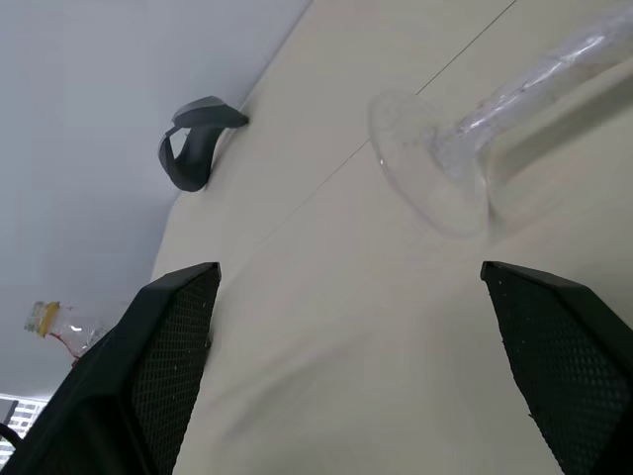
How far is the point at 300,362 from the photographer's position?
0.857 feet

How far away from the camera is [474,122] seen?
0.586ft

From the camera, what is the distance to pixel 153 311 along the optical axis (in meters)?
0.07

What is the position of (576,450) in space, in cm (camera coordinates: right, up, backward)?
(4.5, -3.6, -6.6)

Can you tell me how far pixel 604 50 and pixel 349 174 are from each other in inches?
6.98

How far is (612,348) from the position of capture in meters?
0.06

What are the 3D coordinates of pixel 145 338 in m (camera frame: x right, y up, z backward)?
(-0.027, -0.016, -0.062)

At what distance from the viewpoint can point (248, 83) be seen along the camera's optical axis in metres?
0.64

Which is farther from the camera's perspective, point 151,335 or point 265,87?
point 265,87

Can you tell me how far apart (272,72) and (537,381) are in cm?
58.8

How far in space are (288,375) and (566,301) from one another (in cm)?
22.2

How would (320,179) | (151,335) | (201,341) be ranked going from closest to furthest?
(151,335) → (201,341) → (320,179)

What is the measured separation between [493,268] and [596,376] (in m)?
0.04

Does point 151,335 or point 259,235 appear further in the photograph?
point 259,235

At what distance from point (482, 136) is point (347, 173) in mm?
130

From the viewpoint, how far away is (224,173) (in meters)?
0.60

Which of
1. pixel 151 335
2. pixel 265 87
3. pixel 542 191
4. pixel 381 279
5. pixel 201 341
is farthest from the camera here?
pixel 265 87

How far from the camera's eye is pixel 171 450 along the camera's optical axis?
0.07m

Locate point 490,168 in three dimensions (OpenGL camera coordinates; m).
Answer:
(0.083, 0.033, -0.182)

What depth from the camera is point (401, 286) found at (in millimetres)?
208

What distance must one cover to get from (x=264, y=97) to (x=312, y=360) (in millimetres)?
430

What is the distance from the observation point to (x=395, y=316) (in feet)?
0.67

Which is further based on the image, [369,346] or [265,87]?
[265,87]
